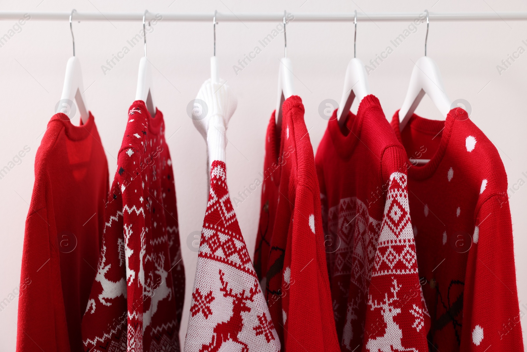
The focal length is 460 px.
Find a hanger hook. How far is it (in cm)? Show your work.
Location: (355, 36)
Edges: (354, 57), (355, 10)
Apparent size = √((355 - 354)² + (57 - 10)²) = 47 px
Physical size ≈ 7.5 cm
Depth = focal length · physical size / apparent size = 460 · 7.5 / 47 = 73.4 cm
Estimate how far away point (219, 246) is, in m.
0.551
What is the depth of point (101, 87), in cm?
93.9
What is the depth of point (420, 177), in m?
0.714
